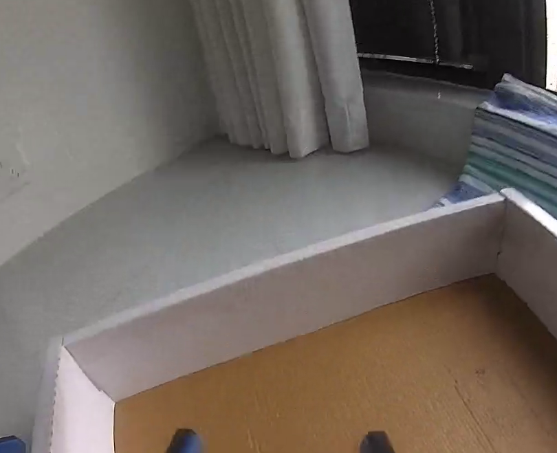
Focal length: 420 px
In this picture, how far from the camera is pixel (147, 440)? ~34 centimetres.
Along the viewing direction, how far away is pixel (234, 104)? ~86 centimetres.
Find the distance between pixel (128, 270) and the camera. ~60 centimetres.
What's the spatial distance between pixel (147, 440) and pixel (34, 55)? ~74 centimetres.
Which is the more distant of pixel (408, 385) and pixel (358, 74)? Pixel (358, 74).
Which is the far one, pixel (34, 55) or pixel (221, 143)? Pixel (221, 143).
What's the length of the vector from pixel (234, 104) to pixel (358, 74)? ~27 centimetres.
